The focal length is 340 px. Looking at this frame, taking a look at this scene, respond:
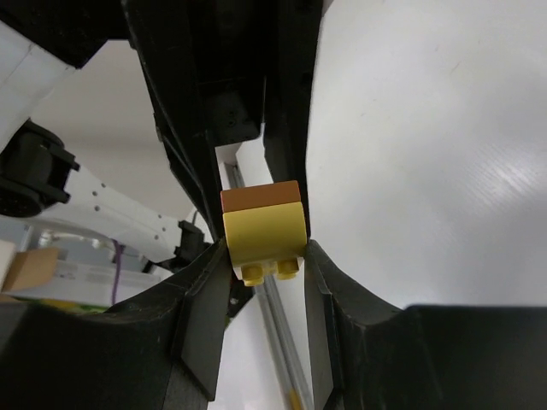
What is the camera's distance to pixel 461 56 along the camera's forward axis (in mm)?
374

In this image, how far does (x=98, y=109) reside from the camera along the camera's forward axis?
677 mm

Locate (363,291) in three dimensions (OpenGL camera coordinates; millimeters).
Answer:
(21, -23, -87)

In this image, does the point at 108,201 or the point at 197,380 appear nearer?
the point at 197,380

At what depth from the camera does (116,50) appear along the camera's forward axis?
0.618 meters

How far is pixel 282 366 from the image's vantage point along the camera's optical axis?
460 mm

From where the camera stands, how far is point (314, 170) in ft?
1.751

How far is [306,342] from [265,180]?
321 millimetres

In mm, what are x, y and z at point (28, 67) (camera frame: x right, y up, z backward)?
(-173, 93, -228)

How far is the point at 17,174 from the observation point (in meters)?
0.344

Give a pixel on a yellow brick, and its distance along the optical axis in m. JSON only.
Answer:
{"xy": [263, 235], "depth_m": 0.131}

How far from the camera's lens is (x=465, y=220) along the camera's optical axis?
31.8 centimetres

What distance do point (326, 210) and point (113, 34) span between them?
346mm

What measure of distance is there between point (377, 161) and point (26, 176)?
1.318ft

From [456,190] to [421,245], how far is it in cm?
6.5

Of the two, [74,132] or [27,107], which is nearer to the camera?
[27,107]

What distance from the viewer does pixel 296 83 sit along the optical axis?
156 mm

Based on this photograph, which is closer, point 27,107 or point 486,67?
point 27,107
